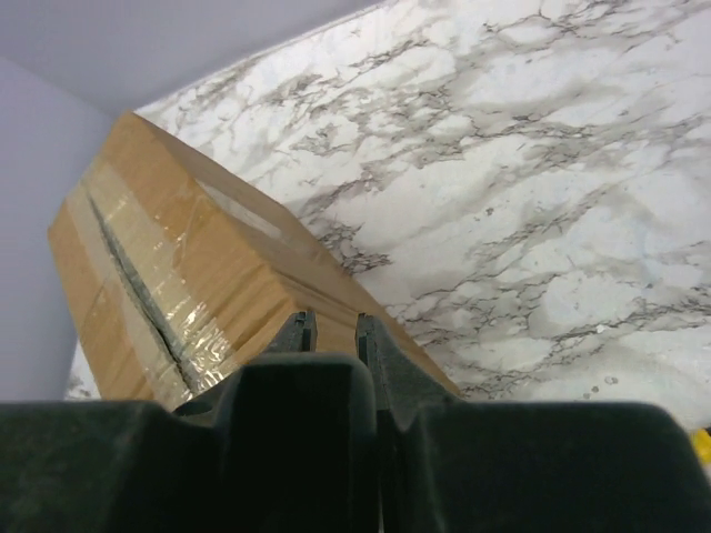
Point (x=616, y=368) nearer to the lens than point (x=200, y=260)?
no
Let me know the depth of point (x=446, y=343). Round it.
38 cm
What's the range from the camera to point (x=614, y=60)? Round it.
37 cm
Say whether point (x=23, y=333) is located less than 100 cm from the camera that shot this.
yes
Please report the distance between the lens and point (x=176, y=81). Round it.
72 cm
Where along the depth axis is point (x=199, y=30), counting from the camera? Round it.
61 cm
